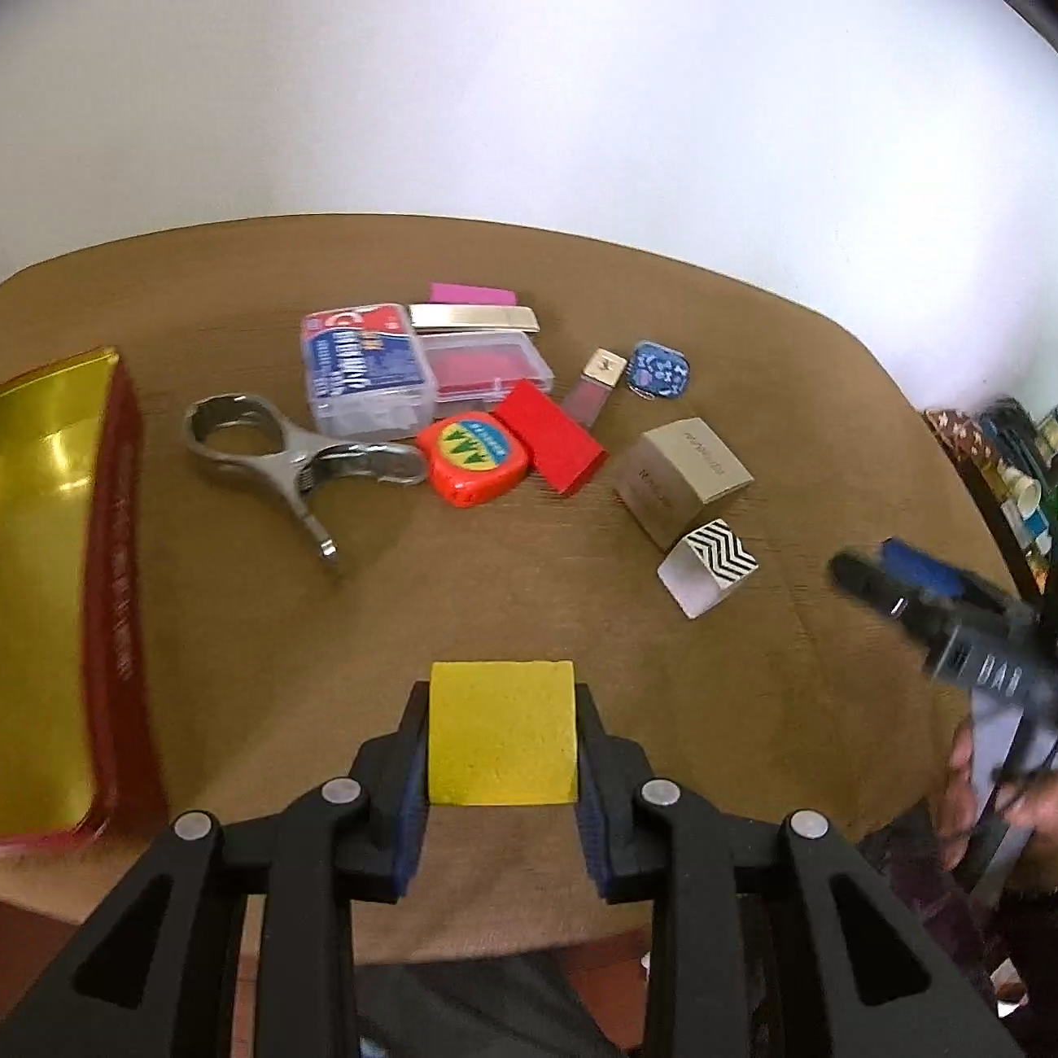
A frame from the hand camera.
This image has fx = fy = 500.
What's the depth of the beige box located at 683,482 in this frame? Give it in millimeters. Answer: Around 215 millimeters.
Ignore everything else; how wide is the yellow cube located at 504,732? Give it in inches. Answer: Probably around 1.2 inches.
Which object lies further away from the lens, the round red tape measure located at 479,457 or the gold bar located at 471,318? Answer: Farther: the gold bar
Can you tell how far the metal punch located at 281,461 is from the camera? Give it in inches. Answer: Close to 8.2 inches.
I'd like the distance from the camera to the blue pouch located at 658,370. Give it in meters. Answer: Maybe 0.303 meters.
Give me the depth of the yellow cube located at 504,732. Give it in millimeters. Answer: The depth is 95 millimeters.
